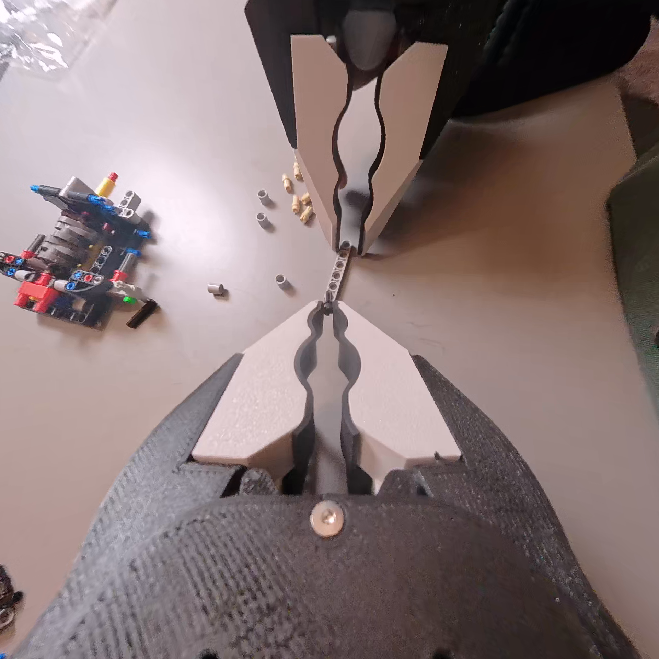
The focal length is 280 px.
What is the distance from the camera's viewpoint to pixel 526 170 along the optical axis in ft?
0.645

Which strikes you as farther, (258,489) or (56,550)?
(56,550)

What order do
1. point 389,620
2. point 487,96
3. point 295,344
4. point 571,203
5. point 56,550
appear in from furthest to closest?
point 487,96 > point 571,203 > point 56,550 > point 295,344 > point 389,620

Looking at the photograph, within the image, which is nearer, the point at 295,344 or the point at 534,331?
the point at 295,344

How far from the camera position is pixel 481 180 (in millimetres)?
198

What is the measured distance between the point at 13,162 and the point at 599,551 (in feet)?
1.649

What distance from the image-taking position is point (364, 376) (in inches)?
3.44

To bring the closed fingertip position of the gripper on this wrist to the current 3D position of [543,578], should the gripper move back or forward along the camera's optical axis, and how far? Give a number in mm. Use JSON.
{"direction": "back", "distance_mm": 109}

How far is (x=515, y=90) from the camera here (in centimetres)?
20.6

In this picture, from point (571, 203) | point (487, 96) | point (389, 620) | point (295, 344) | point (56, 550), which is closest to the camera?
point (389, 620)

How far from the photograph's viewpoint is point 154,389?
178 mm

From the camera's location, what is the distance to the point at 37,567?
0.155 meters

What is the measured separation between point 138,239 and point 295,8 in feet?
0.576

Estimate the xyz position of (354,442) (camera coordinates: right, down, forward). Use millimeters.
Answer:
(6, 29, 71)

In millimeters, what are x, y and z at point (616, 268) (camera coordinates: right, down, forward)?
(177, -38, 170)

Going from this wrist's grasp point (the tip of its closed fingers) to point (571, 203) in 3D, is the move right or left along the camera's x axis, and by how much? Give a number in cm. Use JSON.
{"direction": "right", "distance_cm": 16.2}

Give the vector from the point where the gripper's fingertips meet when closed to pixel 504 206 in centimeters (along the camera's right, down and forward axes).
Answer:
(12.1, -7.0, 3.8)

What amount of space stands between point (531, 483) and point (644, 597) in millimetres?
151

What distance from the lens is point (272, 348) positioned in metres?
0.099

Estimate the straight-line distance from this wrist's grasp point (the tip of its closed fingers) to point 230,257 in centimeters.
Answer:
9.4

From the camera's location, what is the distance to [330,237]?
177 millimetres

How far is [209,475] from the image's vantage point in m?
0.060

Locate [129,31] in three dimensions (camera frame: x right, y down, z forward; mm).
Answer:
(-209, -311, 289)

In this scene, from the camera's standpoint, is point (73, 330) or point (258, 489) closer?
point (258, 489)

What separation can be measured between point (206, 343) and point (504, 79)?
0.286 meters

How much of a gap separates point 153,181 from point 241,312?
14.5 cm

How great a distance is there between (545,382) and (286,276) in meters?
0.170
